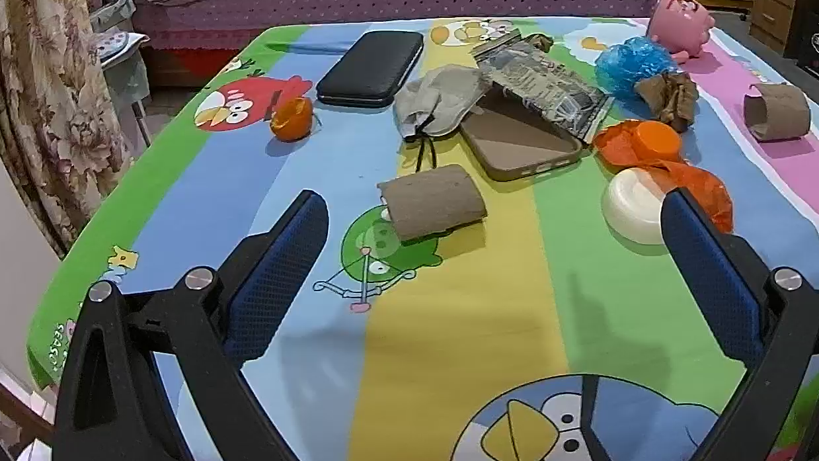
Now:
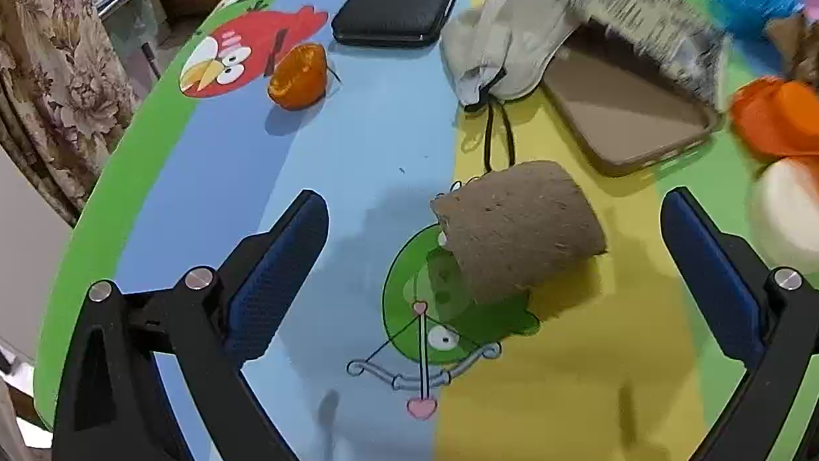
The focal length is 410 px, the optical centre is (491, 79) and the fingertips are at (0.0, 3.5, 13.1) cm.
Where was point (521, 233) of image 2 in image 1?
[429, 196]
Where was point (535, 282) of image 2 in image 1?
[437, 228]
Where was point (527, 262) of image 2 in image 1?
[431, 213]
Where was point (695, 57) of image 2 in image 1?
[577, 110]
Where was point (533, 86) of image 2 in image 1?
[453, 128]
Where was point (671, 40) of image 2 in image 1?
[556, 97]
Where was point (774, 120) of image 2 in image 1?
[633, 146]
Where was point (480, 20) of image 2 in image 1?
[420, 86]
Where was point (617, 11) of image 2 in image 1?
[515, 78]
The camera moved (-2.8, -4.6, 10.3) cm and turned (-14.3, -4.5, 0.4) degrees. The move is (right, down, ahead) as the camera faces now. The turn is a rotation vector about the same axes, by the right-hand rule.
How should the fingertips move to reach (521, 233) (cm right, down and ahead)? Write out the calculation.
Same point in image 1: (429, 196)
Lens distortion: small
Corrected for the turn = (429, 196) rotated by (14.3, 4.5, -0.4) degrees = (464, 90)
Parallax in y = 90 − 233 = -143 px
Pixels from centre = 90 − 79 = 11 px
Depth = (focal length × move down − pixels from centre × move ahead) ÷ parallax = (410 × (-4.6) − 11 × 10.3) ÷ (-143) = (-1886 − 113.3) ÷ (-143) = -1999.3 ÷ (-143) = 14.0 cm
Right of the camera ≈ 1.1 cm
Down from the camera ≈ 5.5 cm
From the fingertips = (right, down, depth) − fingertips = (1.1, 5.5, 14.0) − (0.0, 3.5, 13.1) = (1.1, 2.0, 0.9) cm
Would closing now pinch that exact spot? no
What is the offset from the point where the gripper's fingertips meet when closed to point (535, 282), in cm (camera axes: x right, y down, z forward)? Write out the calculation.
Same point in image 1: (437, 228)
Lens distortion: noticeable, but triangulation still works here
Corrected for the turn = (437, 228) rotated by (14.3, 4.5, -0.4) degrees = (472, 119)
Parallax in y = 119 − 282 = -163 px
Pixels from centre = 119 − 79 = 40 px
Depth = (focal length × move down − pixels from centre × move ahead) ÷ parallax = (410 × (-4.6) − 40 × 10.3) ÷ (-163) = (-1886 − 412) ÷ (-163) = -2298 ÷ (-163) = 14.1 cm
Right of the camera ≈ 1.6 cm
Down from the camera ≈ 7.7 cm
From the fingertips = (right, down, depth) − fingertips = (1.6, 7.7, 14.1) − (0.0, 3.5, 13.1) = (1.6, 4.2, 1.0) cm
Would closing now pinch that exact spot? no
